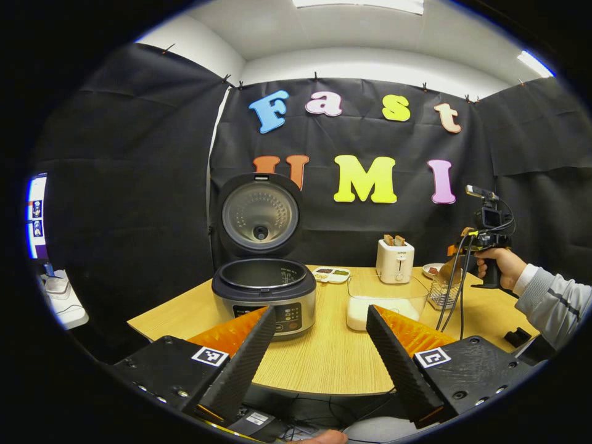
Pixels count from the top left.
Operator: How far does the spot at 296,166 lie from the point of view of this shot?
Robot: It's roughly 100.1 centimeters from the lens.
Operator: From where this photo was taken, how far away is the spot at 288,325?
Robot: I'd say 33.4 centimeters.
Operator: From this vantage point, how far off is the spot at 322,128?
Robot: Around 96.8 centimeters.
